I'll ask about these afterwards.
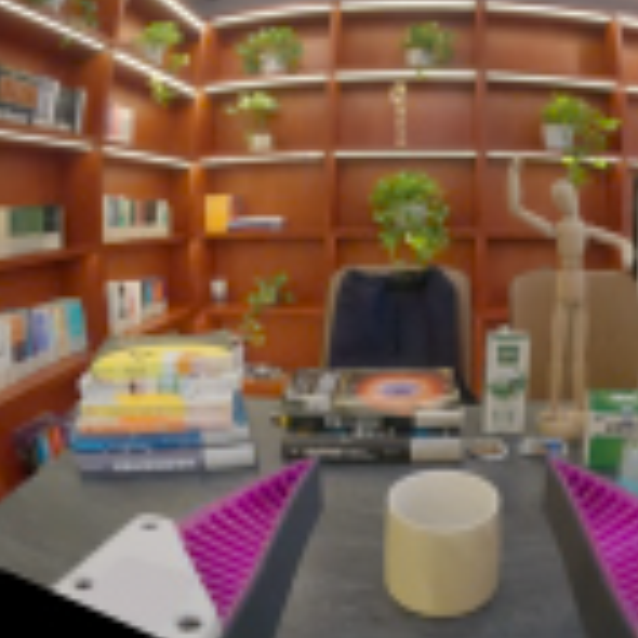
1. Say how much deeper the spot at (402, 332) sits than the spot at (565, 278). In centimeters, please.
64.5 cm
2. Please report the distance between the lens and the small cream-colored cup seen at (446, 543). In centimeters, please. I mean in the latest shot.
26.8 cm
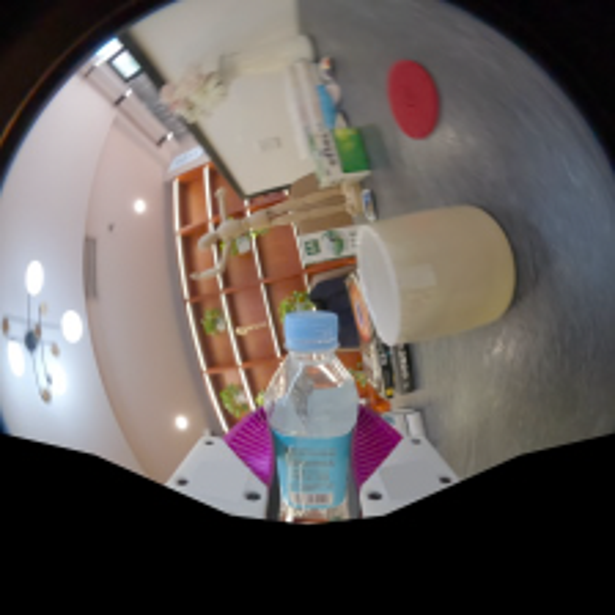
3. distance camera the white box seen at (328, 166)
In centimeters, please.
30.1 cm
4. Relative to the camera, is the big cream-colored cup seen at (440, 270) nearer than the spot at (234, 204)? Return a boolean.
True
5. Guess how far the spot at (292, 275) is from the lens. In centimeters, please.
234.5 cm
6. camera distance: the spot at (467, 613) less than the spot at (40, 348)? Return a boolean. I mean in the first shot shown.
True
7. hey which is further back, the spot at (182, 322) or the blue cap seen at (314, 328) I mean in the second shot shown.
The spot at (182, 322)
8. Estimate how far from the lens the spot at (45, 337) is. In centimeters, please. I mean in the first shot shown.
173.4 cm
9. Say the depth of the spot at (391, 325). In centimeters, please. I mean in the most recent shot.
14.8 cm
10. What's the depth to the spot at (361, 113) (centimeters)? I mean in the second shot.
24.7 cm
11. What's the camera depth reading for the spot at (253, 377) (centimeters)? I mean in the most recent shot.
251.4 cm
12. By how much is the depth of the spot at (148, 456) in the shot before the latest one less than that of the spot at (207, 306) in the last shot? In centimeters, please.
194.8 cm
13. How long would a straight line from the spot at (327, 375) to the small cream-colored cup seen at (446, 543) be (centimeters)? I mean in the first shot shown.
43.0 cm
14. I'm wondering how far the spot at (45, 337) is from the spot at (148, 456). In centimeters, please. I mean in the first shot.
155.4 cm
